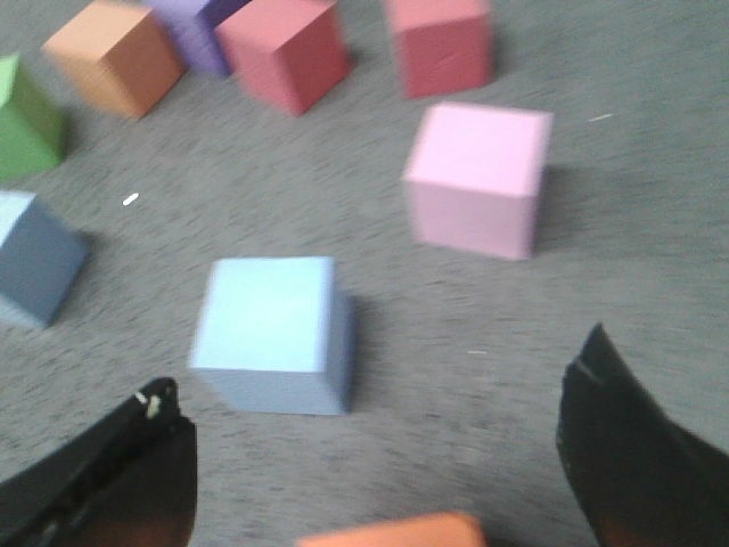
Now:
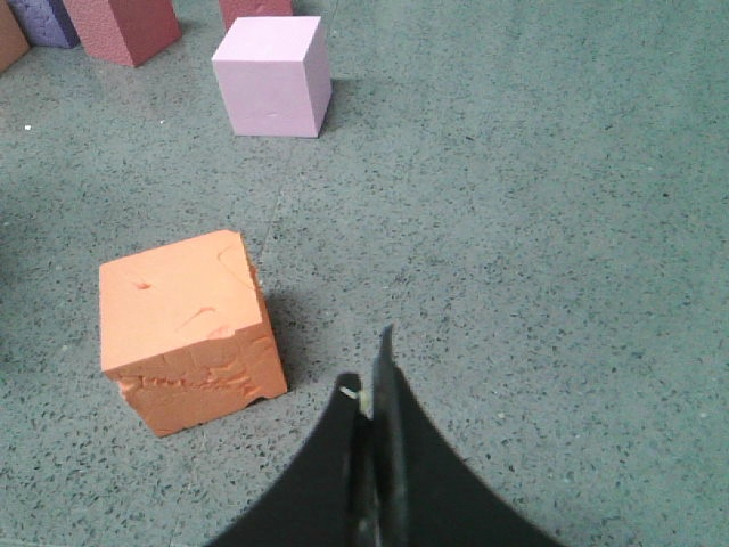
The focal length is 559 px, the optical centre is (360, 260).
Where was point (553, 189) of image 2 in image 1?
out of view
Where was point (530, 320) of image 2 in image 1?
out of view
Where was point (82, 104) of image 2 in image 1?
[243, 165]
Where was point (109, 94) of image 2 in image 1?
[273, 153]
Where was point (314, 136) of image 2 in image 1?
[521, 259]
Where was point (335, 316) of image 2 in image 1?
out of view
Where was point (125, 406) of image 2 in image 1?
out of view
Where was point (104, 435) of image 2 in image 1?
out of view
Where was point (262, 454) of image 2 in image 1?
out of view
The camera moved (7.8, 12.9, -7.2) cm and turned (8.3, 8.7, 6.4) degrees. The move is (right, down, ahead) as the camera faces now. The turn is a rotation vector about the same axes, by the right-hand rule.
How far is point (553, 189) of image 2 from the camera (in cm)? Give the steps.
Match in image 1: out of view, so can't triangulate
Estimated depth ≈ 34.9 cm
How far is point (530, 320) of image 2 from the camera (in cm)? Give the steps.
Match in image 1: out of view, so can't triangulate
Estimated depth ≈ 28.6 cm
